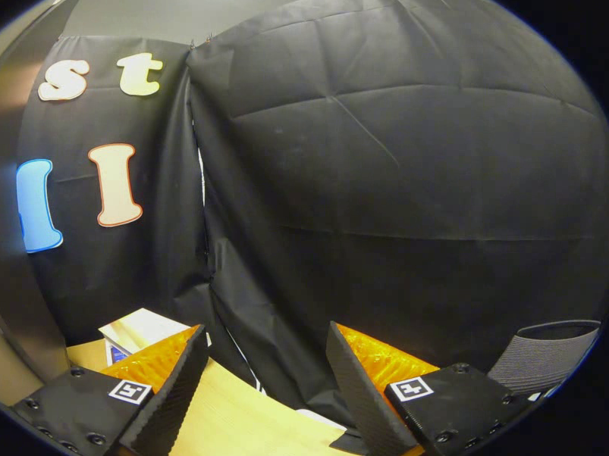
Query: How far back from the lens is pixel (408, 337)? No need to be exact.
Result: 548mm
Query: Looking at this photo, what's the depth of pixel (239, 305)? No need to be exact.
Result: 845mm
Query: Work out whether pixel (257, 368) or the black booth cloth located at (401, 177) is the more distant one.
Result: pixel (257, 368)
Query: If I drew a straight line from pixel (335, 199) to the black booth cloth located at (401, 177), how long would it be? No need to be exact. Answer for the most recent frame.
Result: 169mm
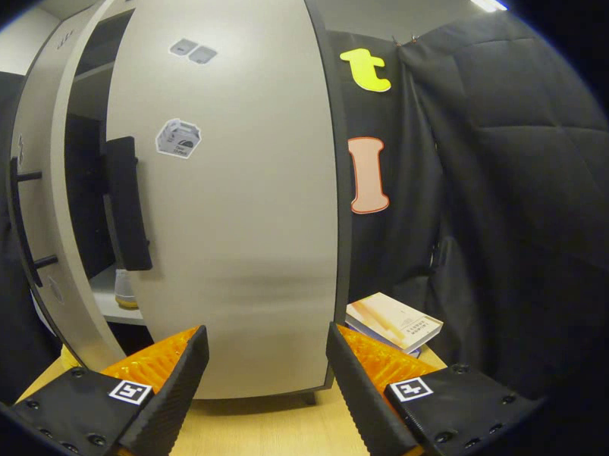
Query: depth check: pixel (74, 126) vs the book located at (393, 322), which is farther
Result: the book located at (393, 322)
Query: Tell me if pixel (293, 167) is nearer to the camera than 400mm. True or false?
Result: true
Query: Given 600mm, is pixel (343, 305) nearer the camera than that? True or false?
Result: true
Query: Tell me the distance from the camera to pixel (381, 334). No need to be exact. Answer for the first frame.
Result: 591mm
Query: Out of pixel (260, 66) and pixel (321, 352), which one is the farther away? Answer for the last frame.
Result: pixel (321, 352)
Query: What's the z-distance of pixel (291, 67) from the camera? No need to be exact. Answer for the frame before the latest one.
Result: 536mm
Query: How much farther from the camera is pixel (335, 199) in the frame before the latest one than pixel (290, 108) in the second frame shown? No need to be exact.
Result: 343mm
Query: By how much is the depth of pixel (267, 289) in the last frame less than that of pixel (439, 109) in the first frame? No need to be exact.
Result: 136mm
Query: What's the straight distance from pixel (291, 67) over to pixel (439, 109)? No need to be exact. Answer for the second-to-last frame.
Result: 409mm
